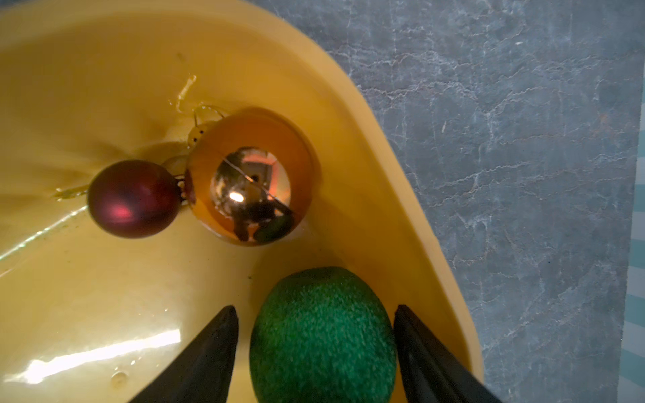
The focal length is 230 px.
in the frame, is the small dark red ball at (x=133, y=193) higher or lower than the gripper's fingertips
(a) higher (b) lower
a

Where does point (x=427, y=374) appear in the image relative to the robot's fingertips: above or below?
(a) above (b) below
b

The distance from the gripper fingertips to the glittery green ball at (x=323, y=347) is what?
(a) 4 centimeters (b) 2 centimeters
b

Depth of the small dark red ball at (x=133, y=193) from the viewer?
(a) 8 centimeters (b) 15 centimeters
a

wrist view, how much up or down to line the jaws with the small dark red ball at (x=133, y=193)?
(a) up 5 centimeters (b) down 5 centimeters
a

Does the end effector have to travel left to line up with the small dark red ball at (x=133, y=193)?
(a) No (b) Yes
b

